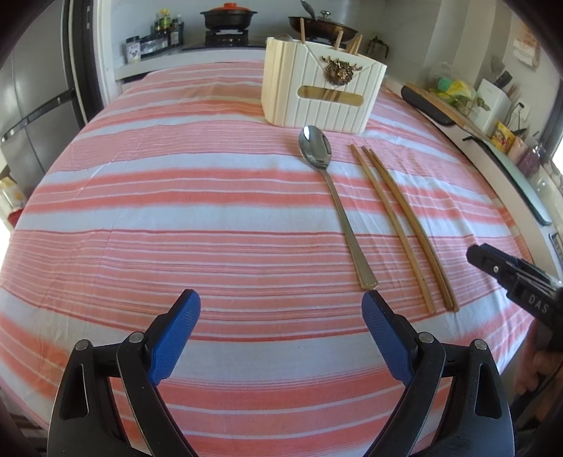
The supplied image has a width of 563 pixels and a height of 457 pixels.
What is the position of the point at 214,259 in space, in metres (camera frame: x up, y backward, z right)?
(-0.019, -0.151, -0.047)

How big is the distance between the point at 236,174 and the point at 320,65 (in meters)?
0.175

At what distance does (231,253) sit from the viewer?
0.156 metres

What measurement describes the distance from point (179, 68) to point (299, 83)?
1.861 ft

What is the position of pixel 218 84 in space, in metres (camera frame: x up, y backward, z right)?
(0.326, -0.382, -0.134)

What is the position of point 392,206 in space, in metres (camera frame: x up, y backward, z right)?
(0.028, -0.211, 0.122)

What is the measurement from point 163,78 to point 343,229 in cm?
62.0

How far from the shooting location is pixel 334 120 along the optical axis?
0.278 m

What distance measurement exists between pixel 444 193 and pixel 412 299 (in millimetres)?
205

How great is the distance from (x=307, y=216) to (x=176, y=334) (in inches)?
5.50

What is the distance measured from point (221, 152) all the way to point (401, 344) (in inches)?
9.37

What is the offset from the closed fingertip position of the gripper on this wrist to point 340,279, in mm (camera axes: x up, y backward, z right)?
(0, -23, 45)

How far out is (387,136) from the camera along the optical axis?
0.322 m

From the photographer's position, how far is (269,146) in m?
0.244

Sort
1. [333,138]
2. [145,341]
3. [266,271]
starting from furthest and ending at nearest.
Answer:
1. [333,138]
2. [266,271]
3. [145,341]

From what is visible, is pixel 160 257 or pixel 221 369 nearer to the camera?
pixel 221 369

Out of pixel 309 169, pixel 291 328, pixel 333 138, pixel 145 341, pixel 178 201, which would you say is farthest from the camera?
pixel 333 138

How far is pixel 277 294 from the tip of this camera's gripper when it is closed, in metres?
0.013

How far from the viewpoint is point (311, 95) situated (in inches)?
9.60

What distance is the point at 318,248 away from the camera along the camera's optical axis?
16.8 centimetres

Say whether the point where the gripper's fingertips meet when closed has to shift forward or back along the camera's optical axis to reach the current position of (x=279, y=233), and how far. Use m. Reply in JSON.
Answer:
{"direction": "forward", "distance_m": 0.042}

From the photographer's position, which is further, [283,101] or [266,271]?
[283,101]

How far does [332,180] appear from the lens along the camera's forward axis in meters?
0.221

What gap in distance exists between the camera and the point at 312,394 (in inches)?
4.02

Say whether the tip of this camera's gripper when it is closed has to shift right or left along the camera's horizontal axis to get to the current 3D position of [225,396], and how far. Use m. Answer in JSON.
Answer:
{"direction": "left", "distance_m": 0.031}

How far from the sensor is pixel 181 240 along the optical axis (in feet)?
0.513

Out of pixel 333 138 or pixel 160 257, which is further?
pixel 333 138
